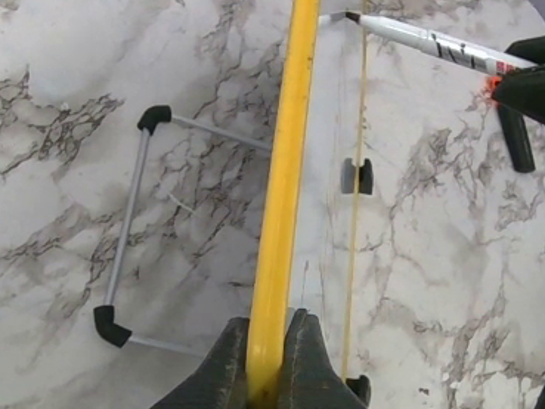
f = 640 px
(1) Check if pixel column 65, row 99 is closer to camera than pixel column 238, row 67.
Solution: Yep
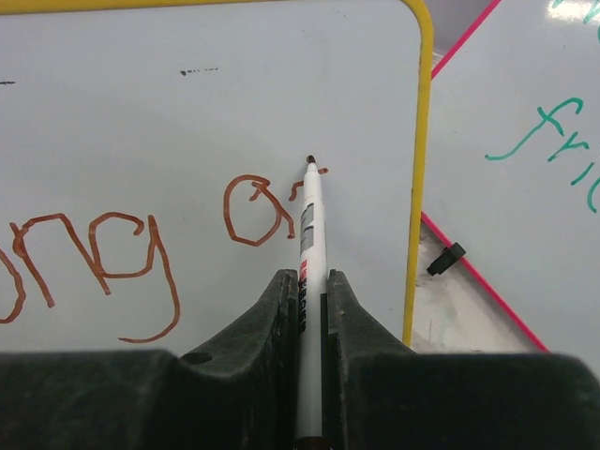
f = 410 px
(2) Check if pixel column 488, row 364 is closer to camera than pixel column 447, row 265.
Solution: Yep
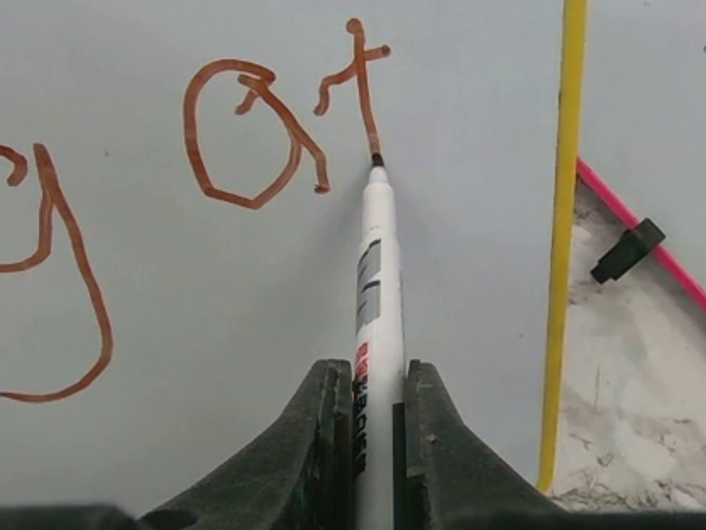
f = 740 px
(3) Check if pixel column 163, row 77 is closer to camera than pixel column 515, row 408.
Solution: Yep
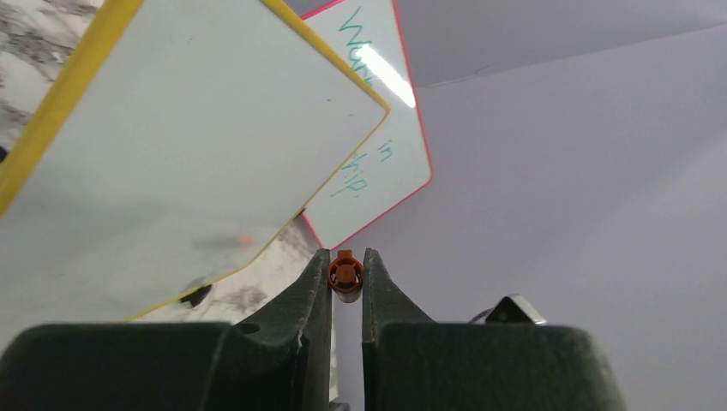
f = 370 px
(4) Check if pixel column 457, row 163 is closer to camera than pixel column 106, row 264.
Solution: Nope
